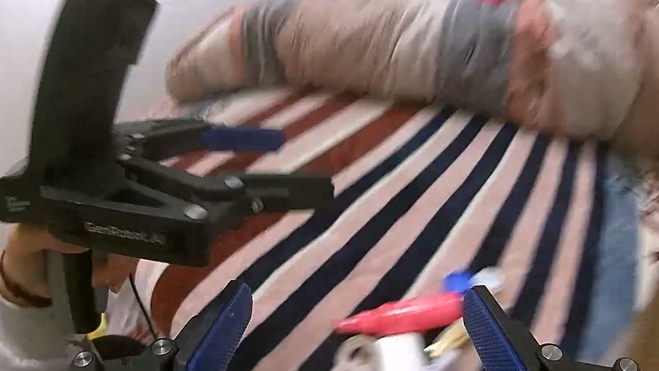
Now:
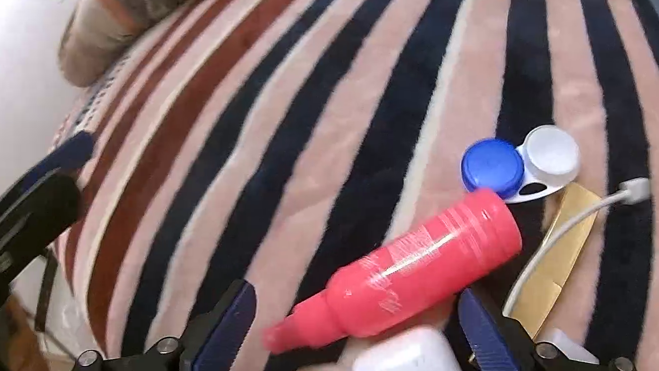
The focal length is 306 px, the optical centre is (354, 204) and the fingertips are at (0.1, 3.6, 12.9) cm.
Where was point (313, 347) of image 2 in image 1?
[361, 331]
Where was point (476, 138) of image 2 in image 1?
[456, 269]
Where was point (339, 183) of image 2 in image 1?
[385, 271]
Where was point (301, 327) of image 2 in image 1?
[360, 319]
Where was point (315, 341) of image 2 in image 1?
[365, 330]
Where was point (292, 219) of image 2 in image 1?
[359, 278]
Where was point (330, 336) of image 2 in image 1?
[372, 327]
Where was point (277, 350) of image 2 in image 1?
[340, 331]
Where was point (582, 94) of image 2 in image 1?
[519, 259]
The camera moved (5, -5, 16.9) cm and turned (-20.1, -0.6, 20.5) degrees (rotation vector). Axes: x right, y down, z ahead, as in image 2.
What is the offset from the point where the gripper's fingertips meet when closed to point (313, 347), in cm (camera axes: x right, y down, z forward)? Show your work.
In image 1: (361, 331)
Lens distortion: small
Without the rotation = (361, 331) rotated by (20.1, 0.6, -20.5) degrees = (386, 209)
Parallax in y = 209 - 347 = -138 px
Pixels from centre = 209 - 204 = 5 px
Depth = (focal length × move down - pixels from centre × move ahead) / parallax = (306 × (-5) - 5 × 16.9) / (-138) = (-1530 - 84.5) / (-138) = -1614.5 / (-138) = 11.7 cm
Right of the camera ≈ -1.7 cm
Down from the camera ≈ 6.0 cm
Offset = (right, down, depth) - fingertips = (-1.7, 6.0, 11.7) - (0.1, 3.6, 12.9) = (-1.8, 2.4, -1.2) cm
Would the fingertips close on that exact spot? no
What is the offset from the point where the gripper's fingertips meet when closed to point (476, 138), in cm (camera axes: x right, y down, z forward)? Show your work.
In image 1: (456, 269)
Lens distortion: too large to triangulate
Depth ≈ 14.9 cm
Right of the camera ≈ 6.4 cm
Down from the camera ≈ -3.5 cm
Offset = (right, down, depth) - fingertips = (6.4, -3.5, 14.9) - (0.1, 3.6, 12.9) = (6.3, -7.1, 2.0) cm
Would the fingertips close on that exact spot? no
